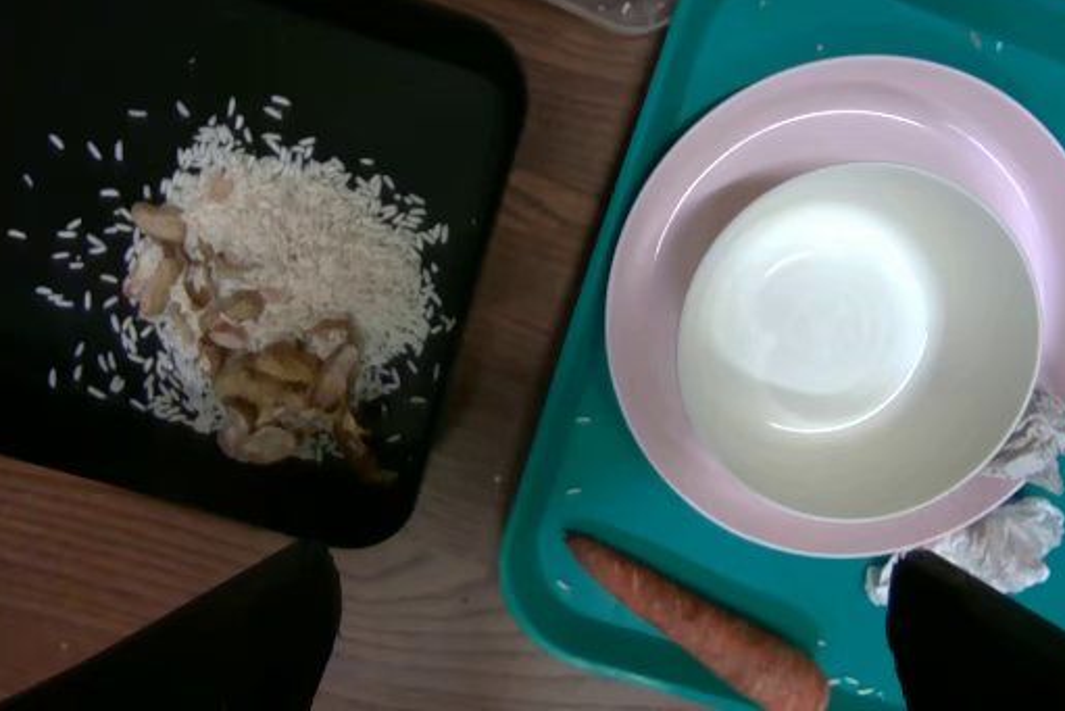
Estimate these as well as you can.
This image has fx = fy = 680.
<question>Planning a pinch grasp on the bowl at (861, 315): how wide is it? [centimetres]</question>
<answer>12.3cm.</answer>
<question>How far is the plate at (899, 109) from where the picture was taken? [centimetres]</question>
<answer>24.4cm.</answer>
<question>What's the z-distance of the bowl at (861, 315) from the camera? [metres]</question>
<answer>0.263m.</answer>
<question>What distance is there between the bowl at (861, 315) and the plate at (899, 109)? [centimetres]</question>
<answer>7.7cm.</answer>
